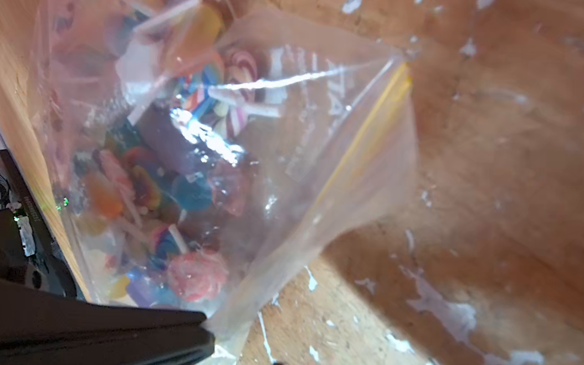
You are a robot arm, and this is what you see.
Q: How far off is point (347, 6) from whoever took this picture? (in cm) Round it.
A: Somewhere near 10cm.
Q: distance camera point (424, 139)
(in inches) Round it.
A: Roughly 4in.
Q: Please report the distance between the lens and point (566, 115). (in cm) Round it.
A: Depth: 8cm.
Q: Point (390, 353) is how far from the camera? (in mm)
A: Around 114mm.
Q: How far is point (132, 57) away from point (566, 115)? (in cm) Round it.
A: Estimated: 13cm.
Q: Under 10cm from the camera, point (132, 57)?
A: Nope.
